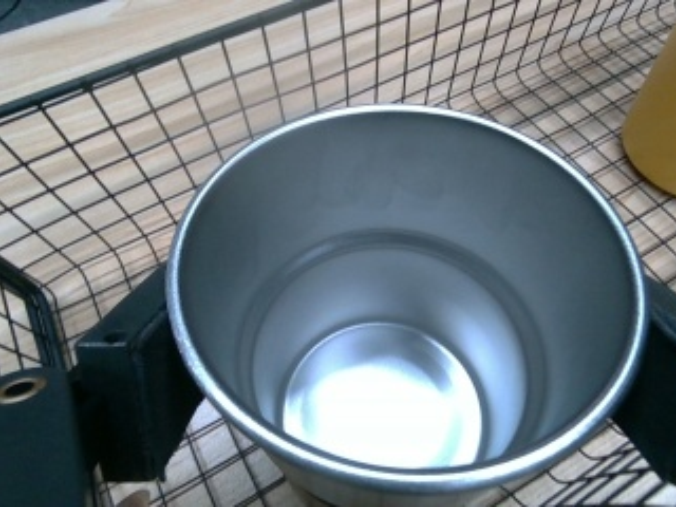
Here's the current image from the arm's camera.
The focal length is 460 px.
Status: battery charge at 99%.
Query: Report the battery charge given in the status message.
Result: The battery charge is 99%.
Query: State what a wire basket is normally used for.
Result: It is normally used for holding, storing or carrying things.
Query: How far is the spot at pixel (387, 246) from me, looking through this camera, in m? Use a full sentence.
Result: Along the camera's viewing axis, the spot at pixel (387, 246) is 0.113 metres out.
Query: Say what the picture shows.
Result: A shiny metal cup, seen from above, sits between dark gripper fingers in a black wire basket on a light wood-grain surface, with part of a yellow object at the right.
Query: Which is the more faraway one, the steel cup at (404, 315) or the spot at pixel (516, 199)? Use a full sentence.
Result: Comparing the spot at pixel (516, 199) and the steel cup at (404, 315), the more distant object is the steel cup at (404, 315).
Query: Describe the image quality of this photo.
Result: The image is slightly soft and grainy, with a bright glare in the middle of the lower part.
